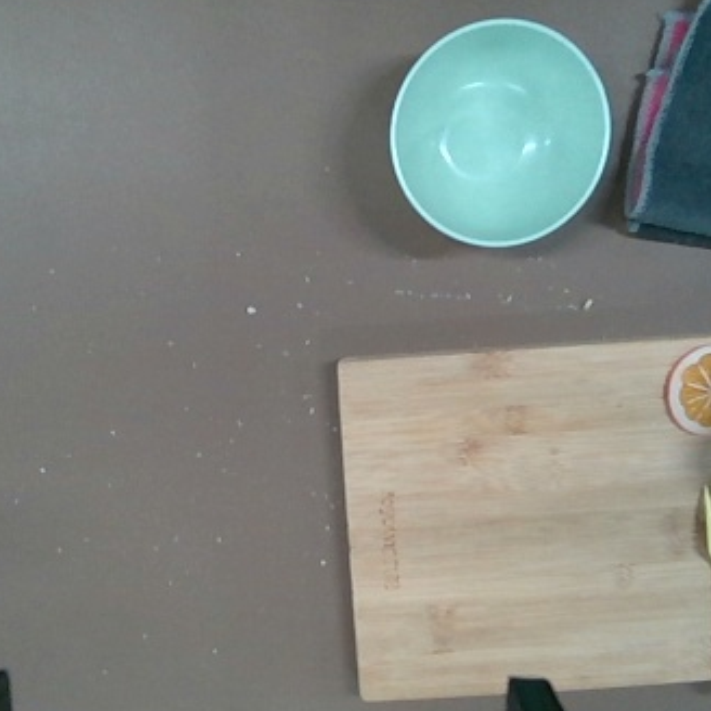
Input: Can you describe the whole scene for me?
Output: A pale green bowl and a wooden cutting board sit on a brownish-grey surface scattered with small crumbs. A dark folded cloth with some pink lies at the upper right, and an orange citrus slice is partly visible at the right edge. Dark gripper tips show along the bottom.
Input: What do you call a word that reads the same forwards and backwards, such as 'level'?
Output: It is called a palindrome.
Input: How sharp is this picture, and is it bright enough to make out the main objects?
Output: It is a little soft and grainy, but bright enough to make out the main objects.
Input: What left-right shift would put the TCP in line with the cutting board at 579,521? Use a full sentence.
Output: The horizontal offset in the image from the tool tip to the cutting board at 579,521 is 182mm right.
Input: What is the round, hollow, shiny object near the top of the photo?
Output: It is a bowl.
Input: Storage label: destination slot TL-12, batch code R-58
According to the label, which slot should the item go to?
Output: Slot TL-12
